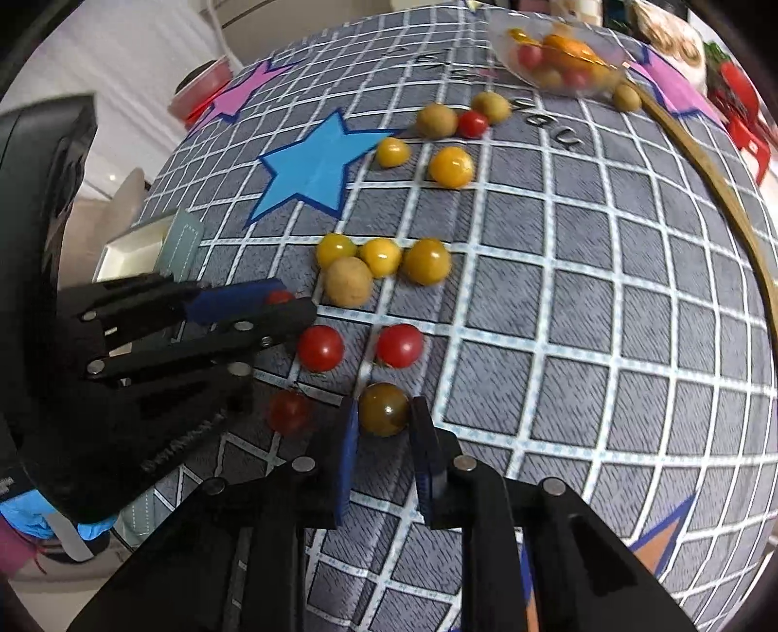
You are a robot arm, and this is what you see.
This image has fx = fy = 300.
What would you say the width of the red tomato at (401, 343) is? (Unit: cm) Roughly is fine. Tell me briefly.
Just about 2 cm.

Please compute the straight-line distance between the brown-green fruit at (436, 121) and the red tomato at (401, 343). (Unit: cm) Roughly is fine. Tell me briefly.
Roughly 14 cm.

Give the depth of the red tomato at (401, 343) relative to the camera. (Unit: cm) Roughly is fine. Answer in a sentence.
The camera is 13 cm from the red tomato at (401, 343).

